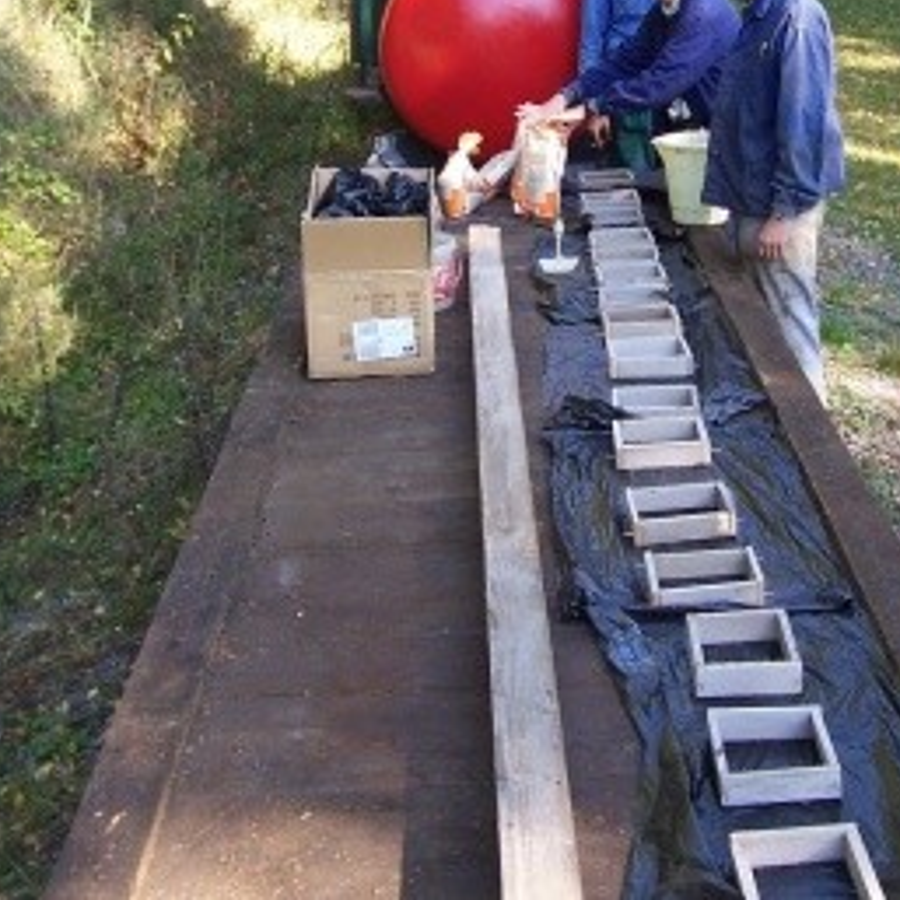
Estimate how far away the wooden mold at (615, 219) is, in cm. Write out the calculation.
Edge pixels: (587, 219), (644, 217)
Physical span ~ 21.3 cm
Apparent span = sqrt((644 - 587)**2 + (219 - 217)**2) = 57 px
Focal length ~ 1480 px
Depth = focal length * physical span / apparent span = 1480 * 21.3 / 57 = 553.1 cm
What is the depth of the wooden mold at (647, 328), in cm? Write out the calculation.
Edge pixels: (603, 332), (682, 326)
Physical span ~ 23.8 cm
Apparent span = sqrt((682 - 603)**2 + (332 - 326)**2) = 79 px
Depth = focal length * physical span / apparent span = 1480 * 23.8 / 79 = 445.9 cm
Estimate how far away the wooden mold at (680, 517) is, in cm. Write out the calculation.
Edge pixels: (626, 517), (736, 506)
Physical span ~ 25.4 cm
Apparent span = sqrt((736 - 626)**2 + (517 - 506)**2) = 111 px
Depth = focal length * physical span / apparent span = 1480 * 25.4 / 111 = 338.7 cm
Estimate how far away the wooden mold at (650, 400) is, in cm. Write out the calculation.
Edge pixels: (611, 401), (699, 398)
Physical span ~ 24.0 cm
Apparent span = sqrt((699 - 611)**2 + (401 - 398)**2) = 88 px
Depth = focal length * physical span / apparent span = 1480 * 24.0 / 88 = 403.6 cm
